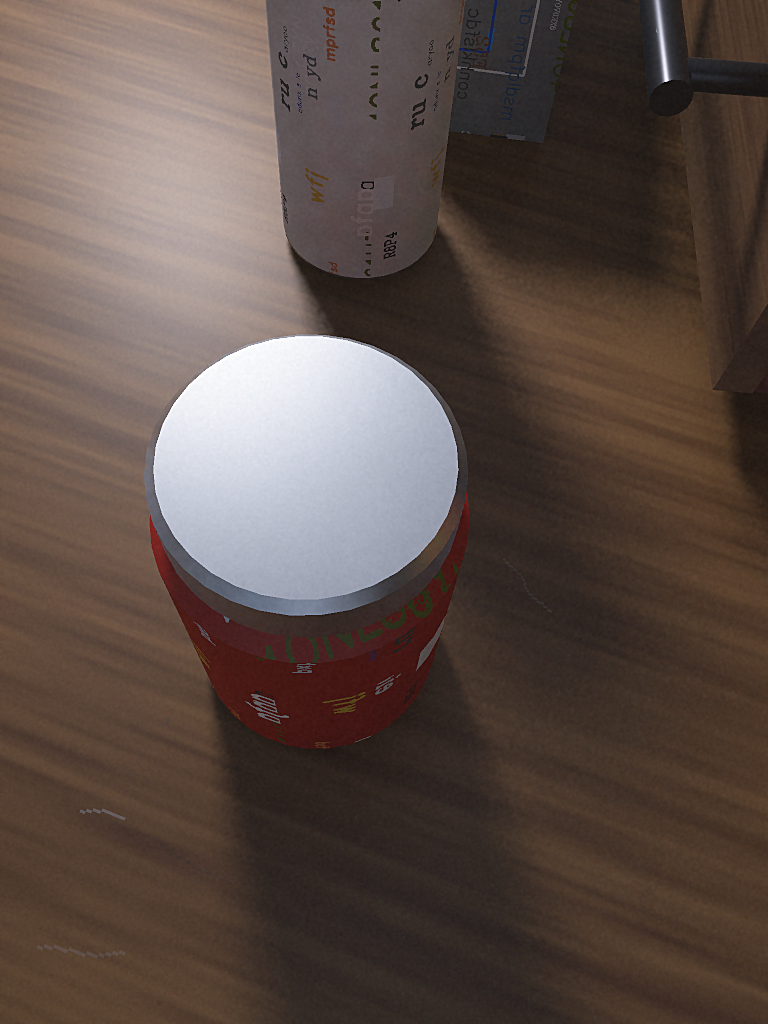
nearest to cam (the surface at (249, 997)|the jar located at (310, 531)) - the jar located at (310, 531)
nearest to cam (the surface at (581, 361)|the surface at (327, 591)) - the surface at (327, 591)
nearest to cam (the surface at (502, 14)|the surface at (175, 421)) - the surface at (175, 421)
